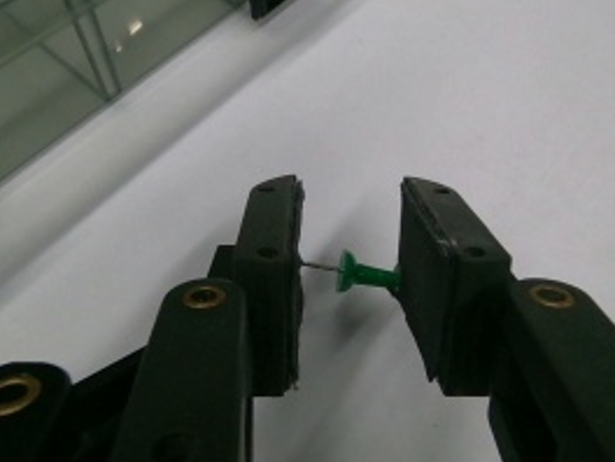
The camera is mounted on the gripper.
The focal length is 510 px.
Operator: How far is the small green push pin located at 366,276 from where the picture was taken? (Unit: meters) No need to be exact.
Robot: Approximately 0.11 m.
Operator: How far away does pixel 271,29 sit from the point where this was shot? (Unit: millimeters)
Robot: Estimated at 149 mm.
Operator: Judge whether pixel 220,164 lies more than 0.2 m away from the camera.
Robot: no
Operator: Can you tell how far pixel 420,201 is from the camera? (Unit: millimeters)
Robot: Around 91 mm.
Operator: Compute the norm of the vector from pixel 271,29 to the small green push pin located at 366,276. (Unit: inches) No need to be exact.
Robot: Close to 3 in.
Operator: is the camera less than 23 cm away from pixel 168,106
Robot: yes
